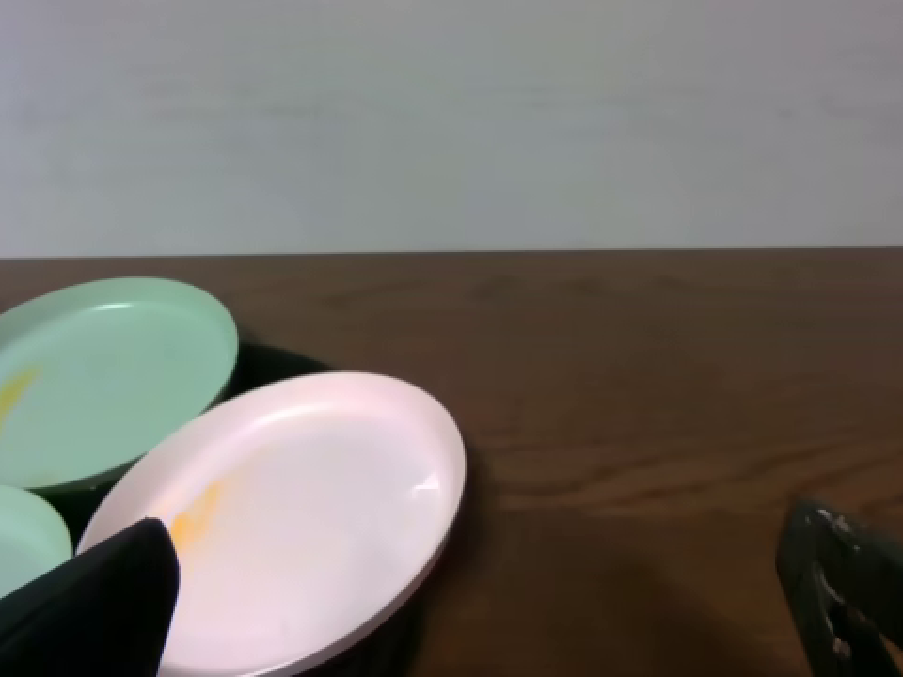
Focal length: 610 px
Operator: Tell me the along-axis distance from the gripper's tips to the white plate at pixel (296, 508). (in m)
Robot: 0.170 meters
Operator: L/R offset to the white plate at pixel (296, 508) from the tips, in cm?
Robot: left 8.3 centimeters
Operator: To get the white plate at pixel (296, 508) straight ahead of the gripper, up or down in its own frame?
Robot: down
